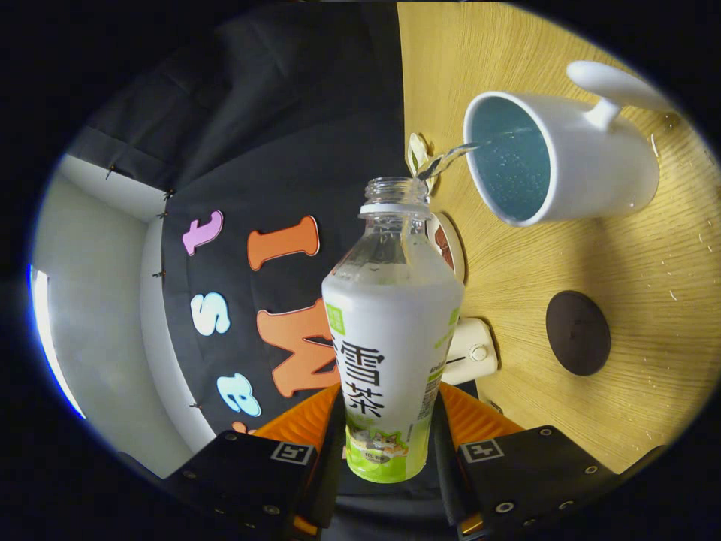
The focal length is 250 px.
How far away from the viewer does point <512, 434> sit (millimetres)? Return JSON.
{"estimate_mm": 61}
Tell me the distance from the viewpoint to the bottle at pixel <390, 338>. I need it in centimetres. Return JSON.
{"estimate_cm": 8.2}
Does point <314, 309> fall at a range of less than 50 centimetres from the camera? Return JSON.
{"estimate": false}
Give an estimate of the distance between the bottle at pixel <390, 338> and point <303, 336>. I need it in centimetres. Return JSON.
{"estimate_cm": 74.8}
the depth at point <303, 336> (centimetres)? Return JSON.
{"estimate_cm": 76.8}
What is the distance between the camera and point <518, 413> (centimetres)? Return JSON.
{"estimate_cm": 33.8}
